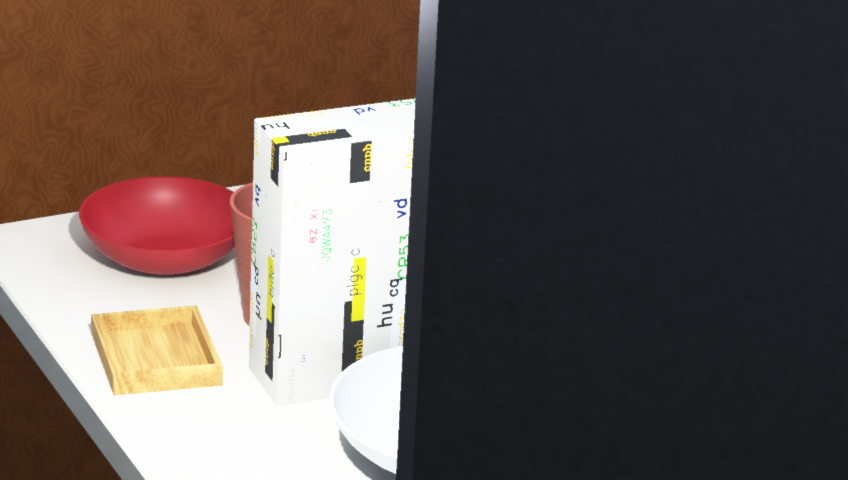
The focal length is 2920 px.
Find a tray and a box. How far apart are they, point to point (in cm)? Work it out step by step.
Tray: at (156, 350), depth ≈ 221.0 cm
Box: at (328, 243), depth ≈ 210.4 cm
Gap across the image ≈ 15.6 cm
Depth gap = 221.0 − 210.4 = 10.6 cm
Distance = √(gap across the image² + depth gap²) = √(15.6² + 10.6²) = 18.9 cm
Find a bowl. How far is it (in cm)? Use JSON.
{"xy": [160, 223], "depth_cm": 239.1}
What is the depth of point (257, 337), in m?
2.168
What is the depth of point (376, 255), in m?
2.125
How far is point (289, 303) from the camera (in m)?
2.113
